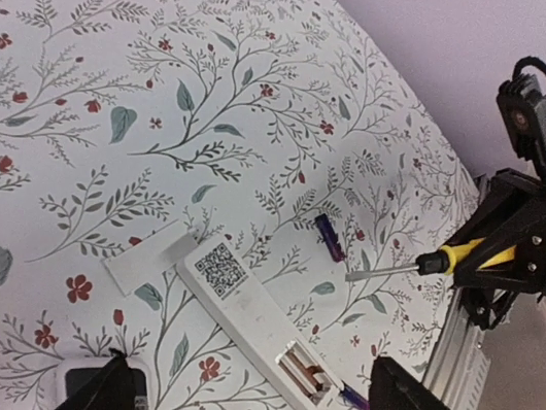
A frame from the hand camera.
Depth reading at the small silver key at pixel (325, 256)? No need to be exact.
not found
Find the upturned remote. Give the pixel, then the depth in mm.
(249, 317), 213 mm
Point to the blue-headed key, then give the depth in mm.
not in view
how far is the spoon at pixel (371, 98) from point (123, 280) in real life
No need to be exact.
can't see any spoon
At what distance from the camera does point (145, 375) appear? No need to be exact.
~170 mm
